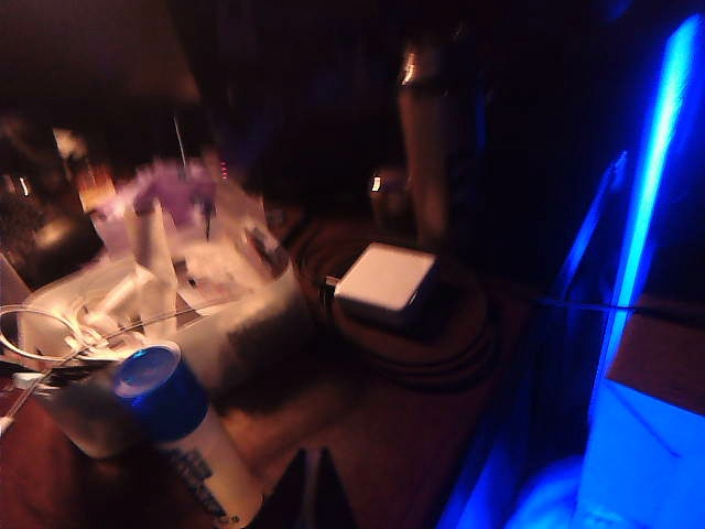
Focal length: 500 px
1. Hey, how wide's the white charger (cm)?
8.5 cm
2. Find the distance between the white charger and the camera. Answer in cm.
47.1 cm
